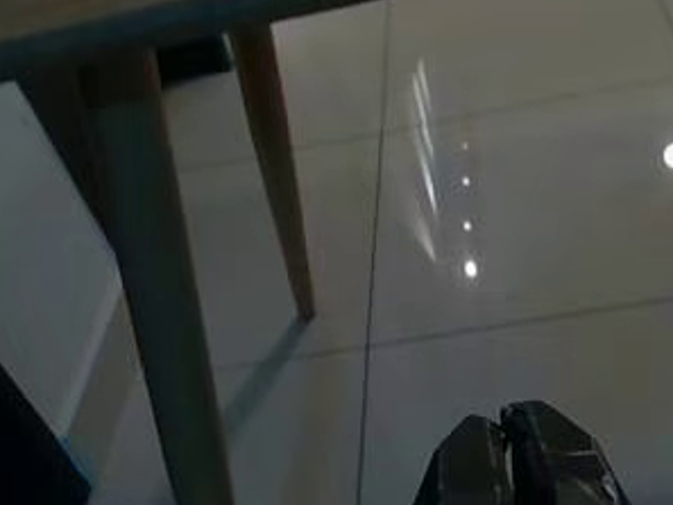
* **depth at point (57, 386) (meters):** 1.2
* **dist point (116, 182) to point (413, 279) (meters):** 0.8
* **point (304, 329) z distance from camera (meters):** 1.3
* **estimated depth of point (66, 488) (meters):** 1.2
